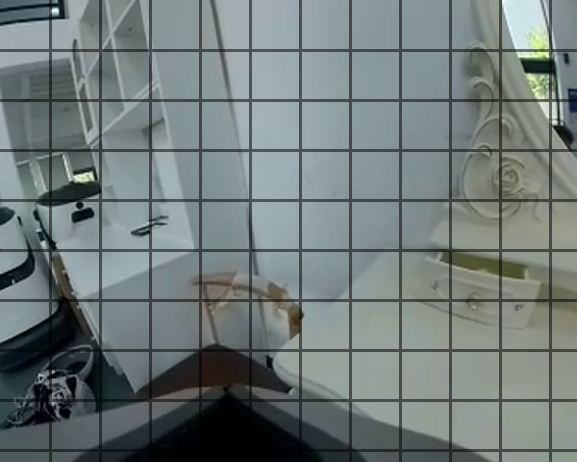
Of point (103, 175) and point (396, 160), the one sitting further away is point (103, 175).
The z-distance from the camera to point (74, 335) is 163cm.
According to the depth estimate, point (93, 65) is 102cm from the camera.
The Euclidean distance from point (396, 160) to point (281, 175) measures 37cm.
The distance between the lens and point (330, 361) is 35cm.
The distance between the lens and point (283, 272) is 101cm.
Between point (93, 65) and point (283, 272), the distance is 140cm.
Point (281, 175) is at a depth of 89cm.
